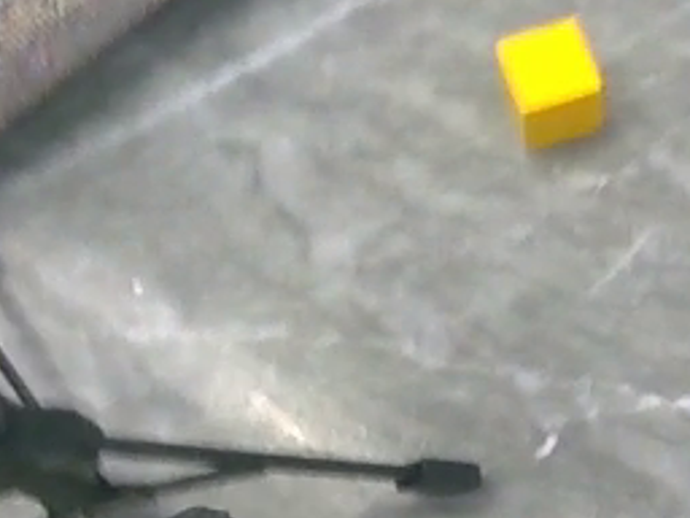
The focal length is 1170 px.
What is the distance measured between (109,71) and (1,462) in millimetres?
170

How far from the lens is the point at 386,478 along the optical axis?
324 millimetres

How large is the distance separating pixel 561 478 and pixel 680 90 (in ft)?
0.430

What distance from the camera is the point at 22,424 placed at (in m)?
0.262

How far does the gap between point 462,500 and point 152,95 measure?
162 millimetres

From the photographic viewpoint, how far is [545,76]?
1.135ft

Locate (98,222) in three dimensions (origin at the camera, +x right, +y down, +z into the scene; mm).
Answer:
(-71, -10, 379)

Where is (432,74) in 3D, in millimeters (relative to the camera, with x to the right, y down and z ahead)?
(29, -58, 381)

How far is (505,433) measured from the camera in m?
0.332

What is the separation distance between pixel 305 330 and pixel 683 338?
111 mm

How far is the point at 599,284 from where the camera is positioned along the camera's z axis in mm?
345

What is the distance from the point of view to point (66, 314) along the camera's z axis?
1.211 ft

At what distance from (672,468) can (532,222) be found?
0.087 meters

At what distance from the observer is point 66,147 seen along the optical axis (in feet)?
1.283

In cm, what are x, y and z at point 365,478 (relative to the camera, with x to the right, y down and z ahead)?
(0.6, 6.1, 32.7)

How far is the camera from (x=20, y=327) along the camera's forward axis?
0.370 m

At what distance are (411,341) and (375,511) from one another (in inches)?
2.01

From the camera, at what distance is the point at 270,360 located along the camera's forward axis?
0.353 metres

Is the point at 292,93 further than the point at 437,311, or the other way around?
the point at 292,93
